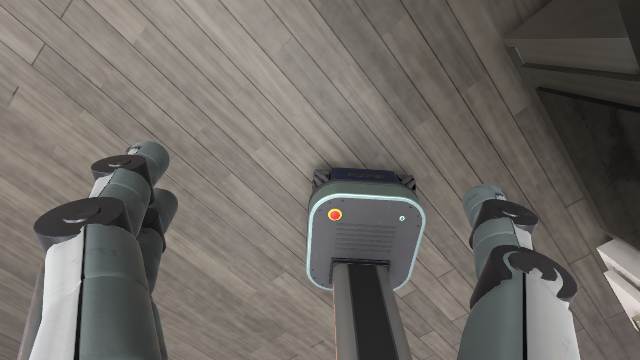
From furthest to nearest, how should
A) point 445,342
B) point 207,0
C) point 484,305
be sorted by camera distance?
point 445,342
point 207,0
point 484,305

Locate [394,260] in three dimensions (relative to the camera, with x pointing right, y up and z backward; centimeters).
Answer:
(28.5, -30.8, -106.5)

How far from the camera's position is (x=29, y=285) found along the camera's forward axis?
1489 millimetres

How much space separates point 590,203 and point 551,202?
13.9cm

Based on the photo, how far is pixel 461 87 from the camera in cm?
102.0

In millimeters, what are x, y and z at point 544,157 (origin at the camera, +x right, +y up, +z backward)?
(919, 92, -1140)

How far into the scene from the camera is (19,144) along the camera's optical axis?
1.132 meters

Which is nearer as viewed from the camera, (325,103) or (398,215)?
(398,215)

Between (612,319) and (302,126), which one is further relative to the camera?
(612,319)

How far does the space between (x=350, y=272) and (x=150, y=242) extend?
3.214 feet

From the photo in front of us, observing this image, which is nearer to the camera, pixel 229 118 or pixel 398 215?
pixel 398 215

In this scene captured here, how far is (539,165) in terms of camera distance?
1156 millimetres

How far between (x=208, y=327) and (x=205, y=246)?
2.003 feet

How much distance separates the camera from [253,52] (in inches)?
38.29

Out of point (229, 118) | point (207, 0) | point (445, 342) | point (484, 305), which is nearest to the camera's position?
point (484, 305)

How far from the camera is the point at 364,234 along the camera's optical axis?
101.2 centimetres

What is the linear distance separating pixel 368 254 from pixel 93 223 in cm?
105.2

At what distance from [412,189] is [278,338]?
123.9 cm

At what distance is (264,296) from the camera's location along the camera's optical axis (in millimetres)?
1513

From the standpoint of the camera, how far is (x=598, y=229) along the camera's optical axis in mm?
1298

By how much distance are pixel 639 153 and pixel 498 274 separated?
3.142 ft

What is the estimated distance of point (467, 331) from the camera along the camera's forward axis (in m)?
0.065

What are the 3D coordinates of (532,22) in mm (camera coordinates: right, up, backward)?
(664, 492, -870)
